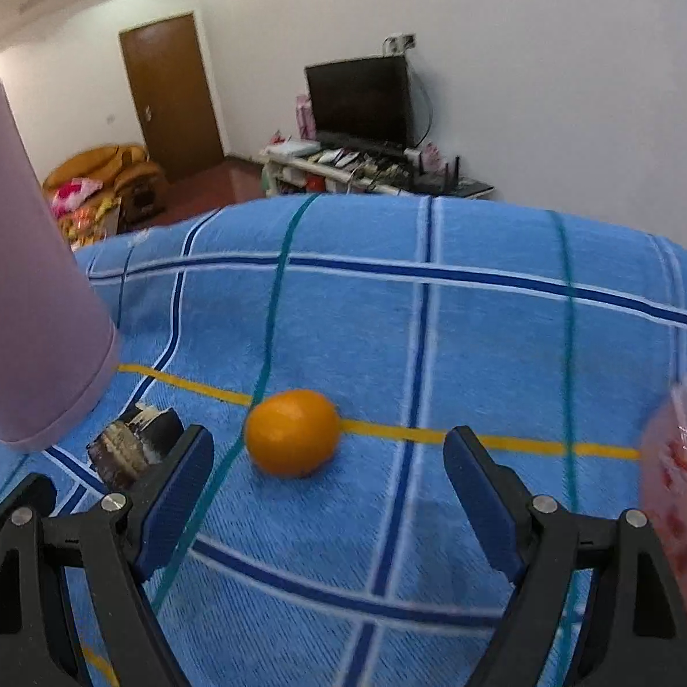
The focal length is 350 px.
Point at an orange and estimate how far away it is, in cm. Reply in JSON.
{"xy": [292, 431], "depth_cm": 13.4}
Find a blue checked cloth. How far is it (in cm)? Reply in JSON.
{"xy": [436, 314], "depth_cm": 16.6}
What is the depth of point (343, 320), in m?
0.177
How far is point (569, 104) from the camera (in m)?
0.784
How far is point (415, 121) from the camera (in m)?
1.416
